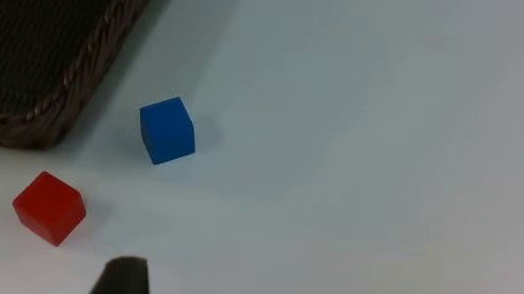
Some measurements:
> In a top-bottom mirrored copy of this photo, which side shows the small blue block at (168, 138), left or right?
Left
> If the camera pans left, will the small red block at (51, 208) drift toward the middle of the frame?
Yes
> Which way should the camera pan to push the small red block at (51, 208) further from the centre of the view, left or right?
Right
